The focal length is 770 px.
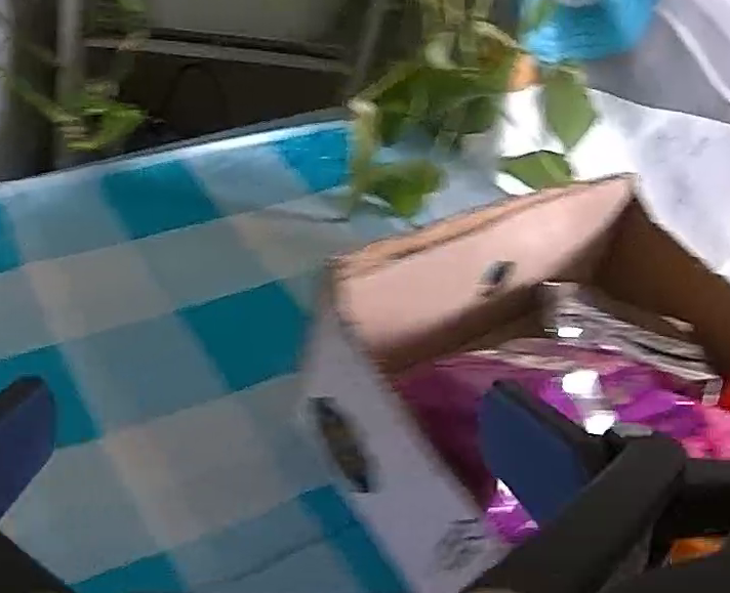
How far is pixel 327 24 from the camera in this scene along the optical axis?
0.613 m

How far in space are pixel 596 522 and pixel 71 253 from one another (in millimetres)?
327

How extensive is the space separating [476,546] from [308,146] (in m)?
0.303

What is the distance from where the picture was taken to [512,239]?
0.315 metres

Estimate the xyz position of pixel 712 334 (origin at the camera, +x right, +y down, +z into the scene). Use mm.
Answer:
(170, 22, 348)

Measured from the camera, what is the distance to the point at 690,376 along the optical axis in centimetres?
30.3

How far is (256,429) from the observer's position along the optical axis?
0.306 metres

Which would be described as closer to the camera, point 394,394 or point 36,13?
point 394,394

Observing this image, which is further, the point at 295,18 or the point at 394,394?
the point at 295,18

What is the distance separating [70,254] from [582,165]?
358mm

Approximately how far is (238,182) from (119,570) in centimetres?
24.1

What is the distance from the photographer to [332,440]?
282mm

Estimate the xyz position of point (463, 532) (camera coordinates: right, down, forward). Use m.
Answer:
(0.031, 0.073, 0.227)

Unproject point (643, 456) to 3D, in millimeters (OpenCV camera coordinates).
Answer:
(38, 22, 97)

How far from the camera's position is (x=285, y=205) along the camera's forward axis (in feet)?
1.373

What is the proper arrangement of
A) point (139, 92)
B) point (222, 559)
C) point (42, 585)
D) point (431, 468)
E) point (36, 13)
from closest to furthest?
1. point (42, 585)
2. point (431, 468)
3. point (222, 559)
4. point (36, 13)
5. point (139, 92)

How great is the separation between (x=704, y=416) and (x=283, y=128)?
32.0 cm

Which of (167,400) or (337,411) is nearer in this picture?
(337,411)

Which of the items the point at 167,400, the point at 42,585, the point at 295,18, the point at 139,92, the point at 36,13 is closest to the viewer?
the point at 42,585

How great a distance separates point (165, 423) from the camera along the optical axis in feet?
0.975

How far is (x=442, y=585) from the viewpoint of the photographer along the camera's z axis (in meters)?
0.247

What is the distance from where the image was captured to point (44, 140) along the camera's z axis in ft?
1.986

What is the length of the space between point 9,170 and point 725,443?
1.826 feet
